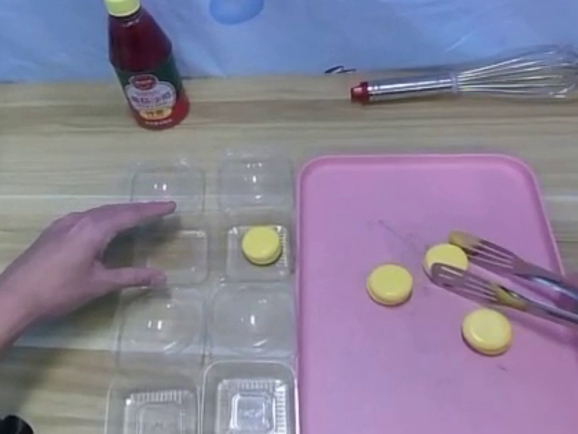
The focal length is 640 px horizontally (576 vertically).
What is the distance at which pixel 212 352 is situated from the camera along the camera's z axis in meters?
0.56

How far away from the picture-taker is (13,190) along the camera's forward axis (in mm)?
665

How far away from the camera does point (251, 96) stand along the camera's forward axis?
73.4 cm

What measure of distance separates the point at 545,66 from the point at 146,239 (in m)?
0.46

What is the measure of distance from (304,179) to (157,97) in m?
0.18

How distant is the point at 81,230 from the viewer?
515mm

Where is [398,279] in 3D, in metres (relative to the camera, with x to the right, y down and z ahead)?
(0.092, 0.057, 0.583)

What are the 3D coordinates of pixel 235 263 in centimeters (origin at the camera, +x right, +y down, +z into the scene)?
(-5.1, 4.7, 61.1)

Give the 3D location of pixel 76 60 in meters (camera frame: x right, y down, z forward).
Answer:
(-0.255, -0.206, 0.728)

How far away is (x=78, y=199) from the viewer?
654 mm

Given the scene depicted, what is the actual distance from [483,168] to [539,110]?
114 millimetres

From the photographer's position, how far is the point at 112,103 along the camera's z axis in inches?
29.15

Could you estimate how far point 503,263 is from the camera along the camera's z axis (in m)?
0.57

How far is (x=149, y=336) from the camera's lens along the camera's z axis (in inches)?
22.37

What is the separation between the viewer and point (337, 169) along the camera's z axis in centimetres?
64.8
